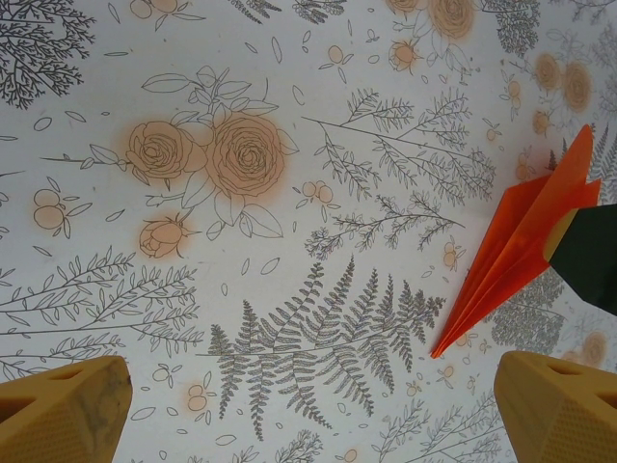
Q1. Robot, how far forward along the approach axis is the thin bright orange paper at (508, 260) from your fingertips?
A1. 0.175 metres

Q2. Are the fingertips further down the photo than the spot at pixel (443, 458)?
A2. no

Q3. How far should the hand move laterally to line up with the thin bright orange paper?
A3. 0.147 metres to the right

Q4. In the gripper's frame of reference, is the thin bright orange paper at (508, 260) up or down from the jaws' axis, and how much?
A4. 0.068 metres down

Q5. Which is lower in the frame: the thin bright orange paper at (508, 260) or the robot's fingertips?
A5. the robot's fingertips

